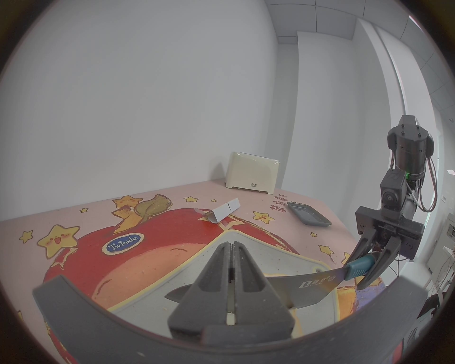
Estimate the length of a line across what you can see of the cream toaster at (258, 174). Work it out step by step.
Actual size ≈ 23.2 cm
Endpoints: (227, 168), (276, 178)
Apparent size = √((276 − 227)² + (178 − 168)²) = 50 px
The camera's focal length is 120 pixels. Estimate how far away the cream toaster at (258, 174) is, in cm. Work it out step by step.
Depth = focal length × actual size / apparent size = 120 × 23.2 / 50 = 55.7 cm
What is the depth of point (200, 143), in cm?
48.3
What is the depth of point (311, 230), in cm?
28.5
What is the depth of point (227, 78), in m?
0.492
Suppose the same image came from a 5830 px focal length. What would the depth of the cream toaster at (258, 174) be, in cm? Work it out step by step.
Depth = focal length × actual size / apparent size = 5830 × 23.2 / 50 = 2705.1 cm
